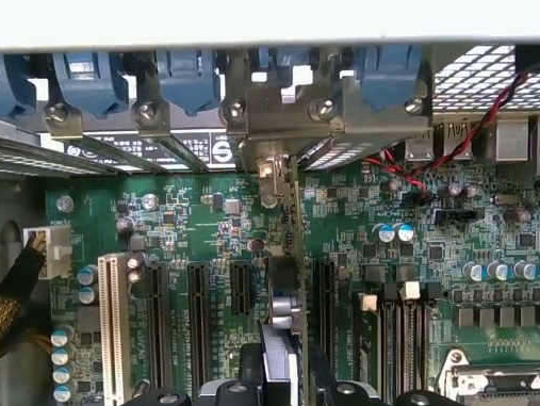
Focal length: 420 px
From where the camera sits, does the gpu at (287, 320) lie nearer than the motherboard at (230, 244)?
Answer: yes
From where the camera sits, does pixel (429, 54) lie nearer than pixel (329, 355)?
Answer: yes
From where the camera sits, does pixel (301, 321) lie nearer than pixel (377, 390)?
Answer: yes
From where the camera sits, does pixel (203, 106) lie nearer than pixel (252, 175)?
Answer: yes
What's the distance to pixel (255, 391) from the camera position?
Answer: It's about 10.3 centimeters away.
